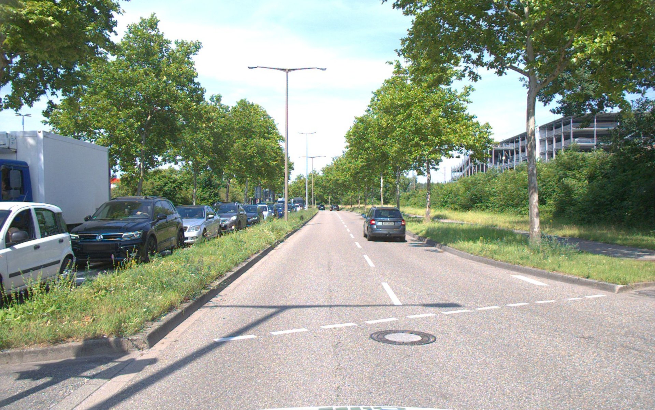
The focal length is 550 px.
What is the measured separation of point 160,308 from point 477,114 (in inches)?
1205

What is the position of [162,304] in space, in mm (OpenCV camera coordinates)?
(-2029, 1164, 6550)

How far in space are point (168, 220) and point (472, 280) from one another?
26.7 ft

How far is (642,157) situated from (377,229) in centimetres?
1309

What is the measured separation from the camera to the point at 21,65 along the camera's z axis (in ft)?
64.2

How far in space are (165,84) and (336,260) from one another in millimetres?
21081

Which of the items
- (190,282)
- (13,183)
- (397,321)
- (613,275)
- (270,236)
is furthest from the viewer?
(270,236)

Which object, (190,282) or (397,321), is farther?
(190,282)

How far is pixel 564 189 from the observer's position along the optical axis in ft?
129

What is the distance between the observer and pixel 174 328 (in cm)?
642

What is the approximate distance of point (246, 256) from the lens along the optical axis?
13.1 metres

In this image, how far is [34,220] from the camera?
8916 mm

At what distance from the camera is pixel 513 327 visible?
272 inches

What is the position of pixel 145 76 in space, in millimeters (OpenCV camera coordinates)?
(-11231, -7178, 33092)

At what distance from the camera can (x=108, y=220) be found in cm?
1308

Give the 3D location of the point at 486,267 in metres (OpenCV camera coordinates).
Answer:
(3.84, 1.56, 13.79)

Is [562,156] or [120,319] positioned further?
[562,156]

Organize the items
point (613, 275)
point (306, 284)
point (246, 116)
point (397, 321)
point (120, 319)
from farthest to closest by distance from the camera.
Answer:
1. point (246, 116)
2. point (613, 275)
3. point (306, 284)
4. point (397, 321)
5. point (120, 319)

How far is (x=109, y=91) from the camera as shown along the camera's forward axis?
1239 inches

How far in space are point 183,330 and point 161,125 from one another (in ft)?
98.2

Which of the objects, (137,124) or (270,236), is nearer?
(270,236)

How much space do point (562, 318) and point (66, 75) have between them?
2142cm

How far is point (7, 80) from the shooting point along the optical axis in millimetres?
22768
